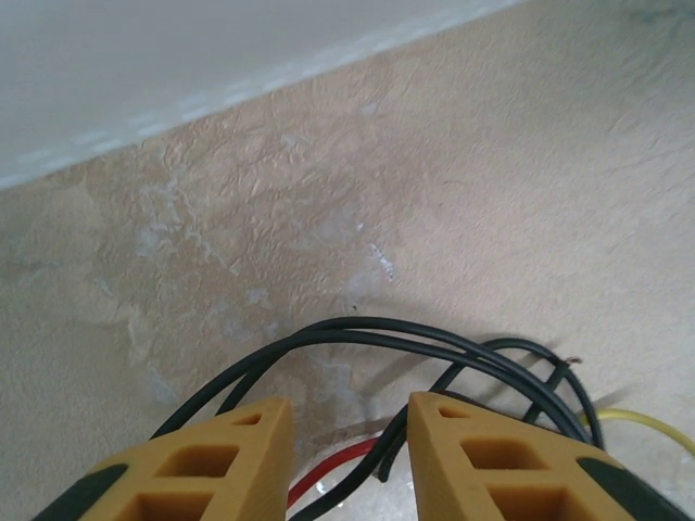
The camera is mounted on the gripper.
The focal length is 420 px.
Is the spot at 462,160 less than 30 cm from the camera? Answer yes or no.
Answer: Yes
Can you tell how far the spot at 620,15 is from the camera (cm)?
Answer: Looks like 15.2 cm.
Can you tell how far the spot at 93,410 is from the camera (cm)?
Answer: 10.7 cm or so.
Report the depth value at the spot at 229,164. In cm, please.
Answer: Approximately 12.0 cm.
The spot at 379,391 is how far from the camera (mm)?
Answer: Estimated at 122 mm.
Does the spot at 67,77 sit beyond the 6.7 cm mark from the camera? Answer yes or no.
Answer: Yes
